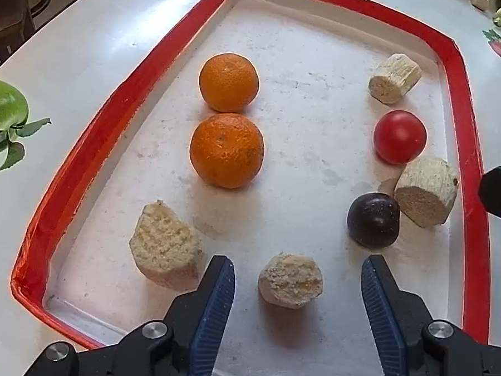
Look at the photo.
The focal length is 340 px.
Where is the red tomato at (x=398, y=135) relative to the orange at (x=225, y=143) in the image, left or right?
right
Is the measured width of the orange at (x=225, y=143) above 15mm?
yes
